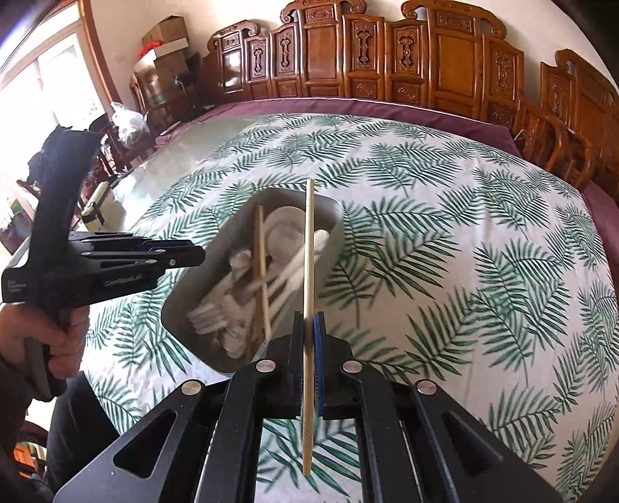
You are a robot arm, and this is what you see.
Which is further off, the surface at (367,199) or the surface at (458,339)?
surface at (367,199)
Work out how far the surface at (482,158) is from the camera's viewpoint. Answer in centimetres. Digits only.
37.0
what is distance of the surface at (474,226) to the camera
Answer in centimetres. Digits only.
27.0
